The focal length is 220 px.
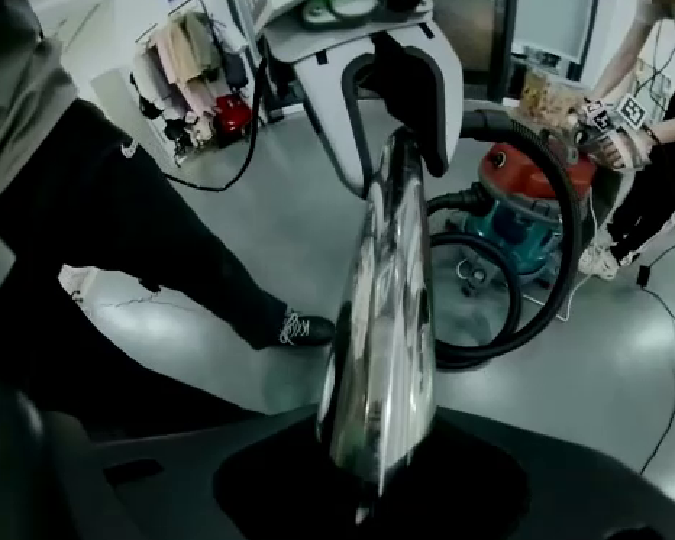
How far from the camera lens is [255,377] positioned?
670mm

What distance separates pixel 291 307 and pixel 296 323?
0.434ft

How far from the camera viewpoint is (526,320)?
55.2cm

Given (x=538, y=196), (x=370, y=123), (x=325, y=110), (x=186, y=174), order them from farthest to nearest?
(x=186, y=174) → (x=370, y=123) → (x=538, y=196) → (x=325, y=110)

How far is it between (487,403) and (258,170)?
1868 mm

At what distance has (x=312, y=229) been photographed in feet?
3.36

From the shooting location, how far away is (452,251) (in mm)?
778

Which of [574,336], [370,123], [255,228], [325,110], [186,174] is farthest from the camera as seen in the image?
[186,174]

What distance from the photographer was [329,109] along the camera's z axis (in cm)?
11.6

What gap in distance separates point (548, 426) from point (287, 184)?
1.64 m

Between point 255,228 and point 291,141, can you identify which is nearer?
point 255,228

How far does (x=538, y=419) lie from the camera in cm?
37.4

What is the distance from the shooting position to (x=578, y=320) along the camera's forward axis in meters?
0.48

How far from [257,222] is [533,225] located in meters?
1.18

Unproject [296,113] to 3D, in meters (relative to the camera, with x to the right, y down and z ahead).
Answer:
(-0.533, -1.850, 2.378)

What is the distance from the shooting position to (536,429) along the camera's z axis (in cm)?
36.0

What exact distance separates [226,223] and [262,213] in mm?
238

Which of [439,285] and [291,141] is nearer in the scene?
[439,285]

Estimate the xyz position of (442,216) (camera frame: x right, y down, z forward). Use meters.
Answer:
(0.456, -0.248, 0.894)

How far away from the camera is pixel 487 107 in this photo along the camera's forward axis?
172.3 centimetres

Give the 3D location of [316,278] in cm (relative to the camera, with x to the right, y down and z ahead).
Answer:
(-8.1, 3.2, 84.4)

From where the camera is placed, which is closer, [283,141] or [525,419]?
[525,419]

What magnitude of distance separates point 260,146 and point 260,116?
82.3cm
